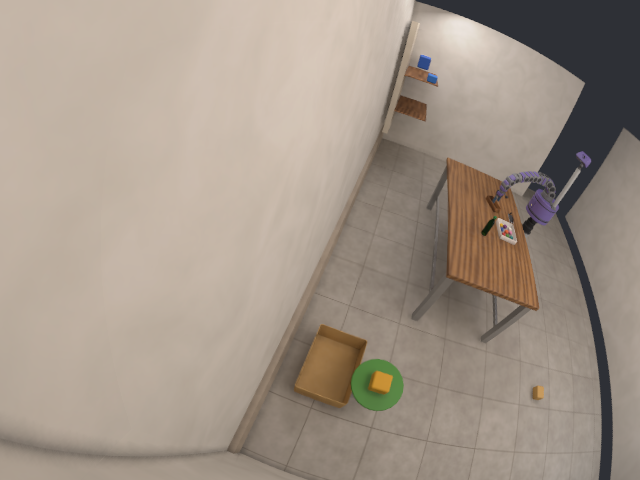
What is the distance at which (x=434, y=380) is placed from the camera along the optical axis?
6.872ft

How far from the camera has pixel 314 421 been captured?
5.884 ft

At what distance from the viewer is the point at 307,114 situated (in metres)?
0.812

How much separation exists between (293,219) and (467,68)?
4.280 m

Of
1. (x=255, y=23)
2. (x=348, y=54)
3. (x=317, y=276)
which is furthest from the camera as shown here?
(x=317, y=276)

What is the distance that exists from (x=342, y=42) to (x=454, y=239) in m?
1.803

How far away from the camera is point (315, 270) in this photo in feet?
7.841

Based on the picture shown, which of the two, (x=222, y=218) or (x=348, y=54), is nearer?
(x=222, y=218)

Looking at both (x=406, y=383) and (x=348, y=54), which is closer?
(x=348, y=54)

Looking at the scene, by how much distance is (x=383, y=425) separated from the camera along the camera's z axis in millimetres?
1812

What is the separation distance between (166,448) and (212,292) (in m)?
0.508

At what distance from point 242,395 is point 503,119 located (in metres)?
5.164

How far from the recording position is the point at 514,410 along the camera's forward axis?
6.171ft

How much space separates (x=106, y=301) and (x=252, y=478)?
1.069 meters

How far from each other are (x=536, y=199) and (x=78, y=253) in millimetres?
3496

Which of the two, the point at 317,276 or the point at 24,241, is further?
the point at 317,276

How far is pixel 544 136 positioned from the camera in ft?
11.608

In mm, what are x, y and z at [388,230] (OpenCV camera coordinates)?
(814, -113, 3249)

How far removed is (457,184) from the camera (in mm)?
2718

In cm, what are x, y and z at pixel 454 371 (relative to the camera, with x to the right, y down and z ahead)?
(123.3, 120.5, 215.9)

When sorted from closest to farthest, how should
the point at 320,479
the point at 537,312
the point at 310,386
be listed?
the point at 320,479 < the point at 310,386 < the point at 537,312

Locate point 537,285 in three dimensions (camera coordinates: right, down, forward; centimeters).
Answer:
(298.2, 62.4, 298.2)

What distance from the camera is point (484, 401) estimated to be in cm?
195.9
